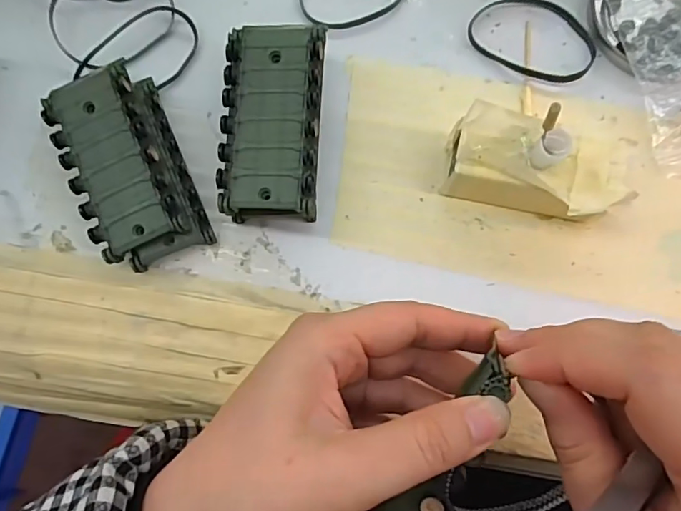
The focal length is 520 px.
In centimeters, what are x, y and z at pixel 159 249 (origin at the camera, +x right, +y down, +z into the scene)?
(-9.0, -0.3, 25.8)

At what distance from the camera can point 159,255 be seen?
25.9 centimetres

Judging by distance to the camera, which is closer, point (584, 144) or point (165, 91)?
point (584, 144)

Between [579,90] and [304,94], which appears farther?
[579,90]

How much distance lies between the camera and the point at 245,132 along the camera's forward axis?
0.241 m

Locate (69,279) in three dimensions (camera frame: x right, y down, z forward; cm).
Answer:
(-13.5, 1.2, 26.0)

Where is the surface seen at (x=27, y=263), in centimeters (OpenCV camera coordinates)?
(-15.8, 0.4, 26.2)

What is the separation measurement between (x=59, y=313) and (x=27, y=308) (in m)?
0.015

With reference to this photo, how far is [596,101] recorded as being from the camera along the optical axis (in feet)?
0.955

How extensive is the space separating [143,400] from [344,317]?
0.124m

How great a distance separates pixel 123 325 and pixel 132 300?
1.3cm

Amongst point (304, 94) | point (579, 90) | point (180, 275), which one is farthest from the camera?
point (579, 90)

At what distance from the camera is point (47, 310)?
0.830ft

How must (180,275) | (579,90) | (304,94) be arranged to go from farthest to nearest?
(579,90) > (180,275) > (304,94)

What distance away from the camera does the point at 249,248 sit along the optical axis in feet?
0.886

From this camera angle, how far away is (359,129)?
28.5 cm

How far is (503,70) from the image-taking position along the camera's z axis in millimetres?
294

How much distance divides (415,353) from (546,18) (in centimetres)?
21.3

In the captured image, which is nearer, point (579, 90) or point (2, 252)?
point (2, 252)

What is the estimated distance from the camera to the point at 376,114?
0.288 m

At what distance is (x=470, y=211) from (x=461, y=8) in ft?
0.389

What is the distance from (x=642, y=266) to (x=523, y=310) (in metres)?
0.069

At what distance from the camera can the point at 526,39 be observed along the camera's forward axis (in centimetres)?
29.9
